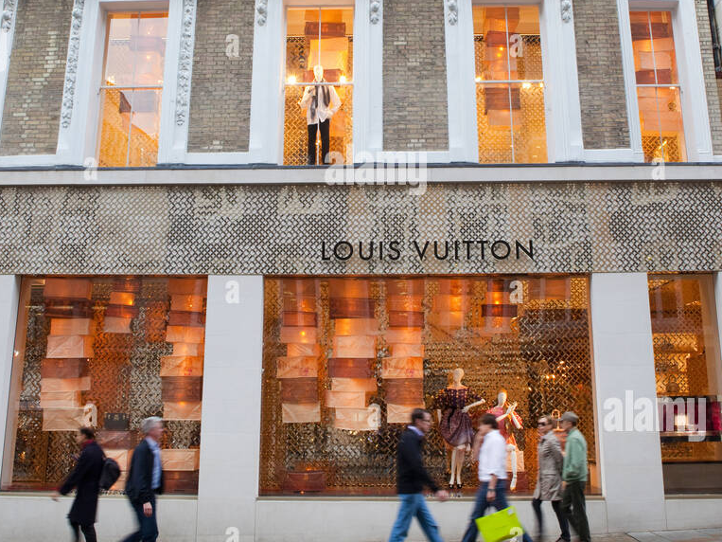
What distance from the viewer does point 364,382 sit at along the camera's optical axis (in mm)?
11241

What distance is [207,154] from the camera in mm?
11499

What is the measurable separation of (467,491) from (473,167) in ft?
16.5

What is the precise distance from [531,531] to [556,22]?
27.2ft

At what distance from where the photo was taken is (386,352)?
1126 centimetres

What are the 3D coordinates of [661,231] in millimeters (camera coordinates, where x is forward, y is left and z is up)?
(10976, -4842, 637)

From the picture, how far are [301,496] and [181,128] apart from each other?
20.4ft

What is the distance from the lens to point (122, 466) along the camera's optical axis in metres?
11.2

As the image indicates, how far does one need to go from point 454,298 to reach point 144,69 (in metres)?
6.81

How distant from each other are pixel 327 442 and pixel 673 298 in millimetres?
6015

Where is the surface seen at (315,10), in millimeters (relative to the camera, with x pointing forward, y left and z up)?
(12142, 819, 4692)

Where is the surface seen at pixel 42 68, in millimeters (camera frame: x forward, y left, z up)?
(11941, 5574, 3540)

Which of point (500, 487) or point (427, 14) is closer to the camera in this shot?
point (500, 487)

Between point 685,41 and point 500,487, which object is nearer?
point 500,487

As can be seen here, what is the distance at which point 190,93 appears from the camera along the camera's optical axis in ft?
38.5

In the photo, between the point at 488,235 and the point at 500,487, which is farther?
the point at 488,235

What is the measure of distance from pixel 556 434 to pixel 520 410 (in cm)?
63

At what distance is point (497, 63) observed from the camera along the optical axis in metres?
11.9

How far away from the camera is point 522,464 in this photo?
35.7 feet

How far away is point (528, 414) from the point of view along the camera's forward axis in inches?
432

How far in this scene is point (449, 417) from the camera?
36.2 feet
